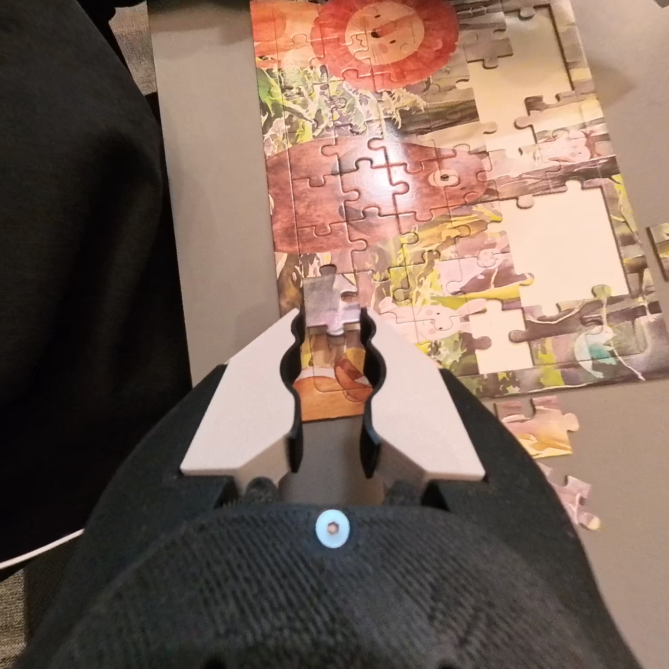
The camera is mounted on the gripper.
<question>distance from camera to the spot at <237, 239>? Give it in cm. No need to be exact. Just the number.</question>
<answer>18</answer>
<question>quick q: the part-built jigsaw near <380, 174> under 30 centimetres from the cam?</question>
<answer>yes</answer>
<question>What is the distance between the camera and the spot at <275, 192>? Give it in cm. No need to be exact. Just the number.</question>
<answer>18</answer>
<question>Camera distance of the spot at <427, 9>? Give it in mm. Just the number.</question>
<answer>195</answer>
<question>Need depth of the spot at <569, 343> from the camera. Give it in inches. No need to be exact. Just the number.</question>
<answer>6</answer>
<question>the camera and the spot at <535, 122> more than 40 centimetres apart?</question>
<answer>no</answer>
